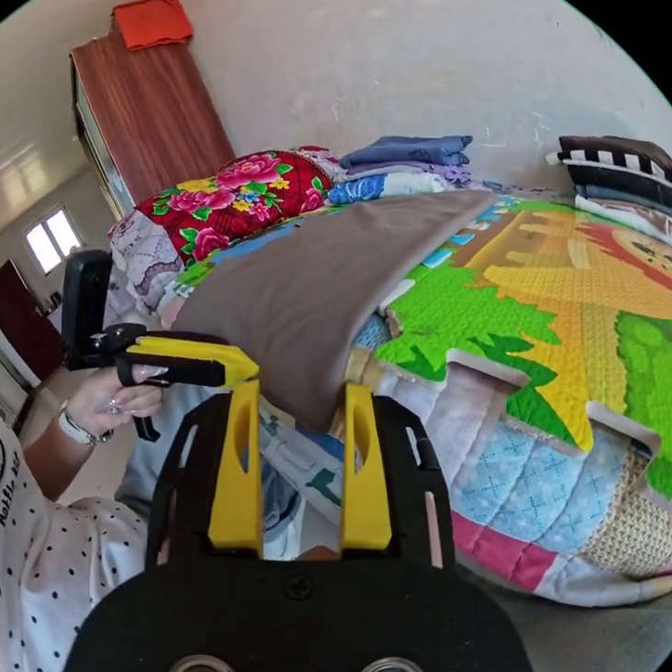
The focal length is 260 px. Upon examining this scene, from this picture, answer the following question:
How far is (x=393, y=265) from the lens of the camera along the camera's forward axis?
0.242m

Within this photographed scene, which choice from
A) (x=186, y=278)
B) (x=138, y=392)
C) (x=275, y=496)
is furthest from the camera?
(x=186, y=278)

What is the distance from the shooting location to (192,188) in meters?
0.843

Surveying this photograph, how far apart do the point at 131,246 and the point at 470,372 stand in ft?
3.108

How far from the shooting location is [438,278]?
0.710ft

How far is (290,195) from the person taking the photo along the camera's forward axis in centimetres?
85.8

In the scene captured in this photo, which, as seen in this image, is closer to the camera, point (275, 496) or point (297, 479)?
point (297, 479)

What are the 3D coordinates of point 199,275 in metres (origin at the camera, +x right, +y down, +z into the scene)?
(-0.312, -0.153, 0.555)

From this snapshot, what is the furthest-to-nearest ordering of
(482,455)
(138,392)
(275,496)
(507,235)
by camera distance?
(275,496) > (507,235) > (138,392) > (482,455)

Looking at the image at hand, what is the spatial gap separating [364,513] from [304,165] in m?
1.135

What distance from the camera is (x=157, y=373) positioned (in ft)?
0.537

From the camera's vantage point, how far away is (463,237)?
0.968 feet

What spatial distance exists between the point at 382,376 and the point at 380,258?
0.149 meters

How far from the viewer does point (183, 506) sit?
5.2cm

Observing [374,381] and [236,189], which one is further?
[236,189]

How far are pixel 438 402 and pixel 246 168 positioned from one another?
3.741 ft

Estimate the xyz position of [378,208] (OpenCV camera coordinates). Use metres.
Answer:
(0.098, -0.285, 0.559)

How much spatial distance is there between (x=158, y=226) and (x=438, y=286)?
835 mm

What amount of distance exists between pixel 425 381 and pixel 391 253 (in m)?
0.179

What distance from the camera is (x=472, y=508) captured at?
0.375ft

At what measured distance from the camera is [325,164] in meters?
0.968

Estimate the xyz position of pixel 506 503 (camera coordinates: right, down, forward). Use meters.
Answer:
(0.094, 0.081, 0.103)

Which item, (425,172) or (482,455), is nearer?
(482,455)
